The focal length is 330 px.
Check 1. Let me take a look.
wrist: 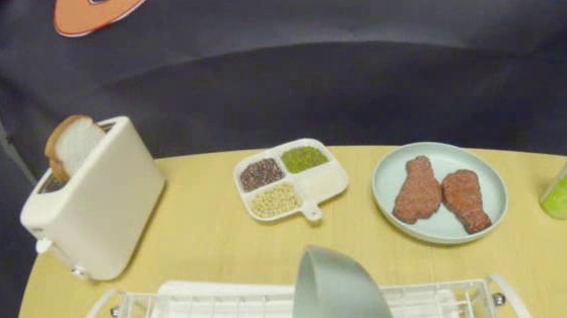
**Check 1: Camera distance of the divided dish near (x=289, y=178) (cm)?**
~53.2 cm

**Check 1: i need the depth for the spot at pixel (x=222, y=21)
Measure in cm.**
~54.2 cm

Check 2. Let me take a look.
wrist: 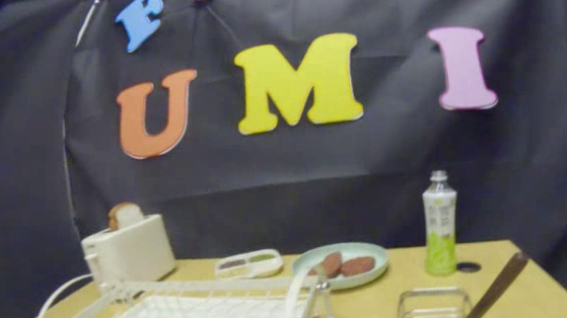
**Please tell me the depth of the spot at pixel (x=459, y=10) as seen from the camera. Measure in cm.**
~81.3 cm

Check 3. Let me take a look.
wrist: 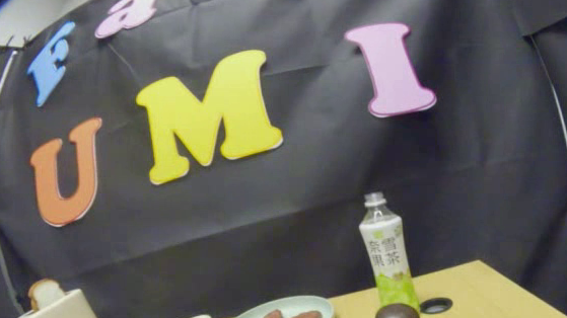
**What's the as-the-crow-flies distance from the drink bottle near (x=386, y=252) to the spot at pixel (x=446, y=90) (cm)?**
~54.3 cm

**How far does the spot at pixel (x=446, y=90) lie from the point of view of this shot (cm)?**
~72.8 cm

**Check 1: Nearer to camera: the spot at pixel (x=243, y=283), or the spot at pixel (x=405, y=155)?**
the spot at pixel (x=243, y=283)

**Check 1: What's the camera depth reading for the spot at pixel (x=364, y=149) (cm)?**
~59.5 cm

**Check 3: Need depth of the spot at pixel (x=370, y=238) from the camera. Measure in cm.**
~41.1 cm

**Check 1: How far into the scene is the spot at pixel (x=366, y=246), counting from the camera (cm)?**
~41.2 cm

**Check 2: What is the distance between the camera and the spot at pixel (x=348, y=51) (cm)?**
~89.2 cm

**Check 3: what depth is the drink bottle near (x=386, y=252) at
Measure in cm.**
~39.8 cm

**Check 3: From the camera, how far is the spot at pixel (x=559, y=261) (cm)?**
~59.4 cm

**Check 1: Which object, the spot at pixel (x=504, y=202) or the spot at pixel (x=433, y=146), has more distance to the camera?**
the spot at pixel (x=433, y=146)

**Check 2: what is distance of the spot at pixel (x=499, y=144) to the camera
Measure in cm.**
~75.9 cm

